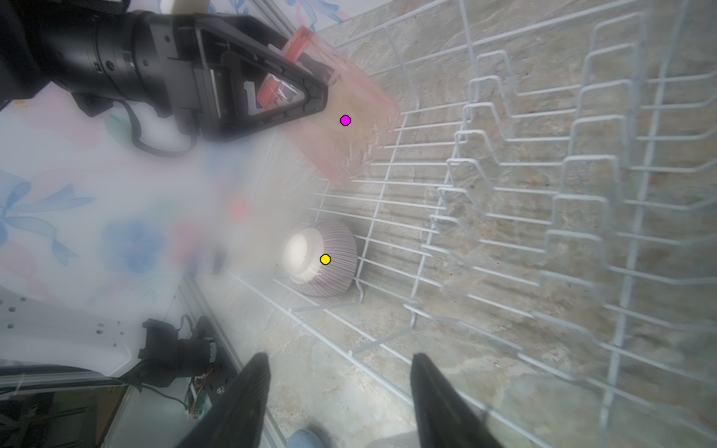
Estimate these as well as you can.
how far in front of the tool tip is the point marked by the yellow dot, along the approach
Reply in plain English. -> Close to 19.5cm.
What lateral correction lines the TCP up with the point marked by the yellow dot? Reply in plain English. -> Maybe 1.4cm to the left.
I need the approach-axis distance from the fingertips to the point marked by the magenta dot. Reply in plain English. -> 14.3cm or so.
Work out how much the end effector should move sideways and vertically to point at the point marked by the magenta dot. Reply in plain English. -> Shift 0.7cm to the right and 6.7cm up.
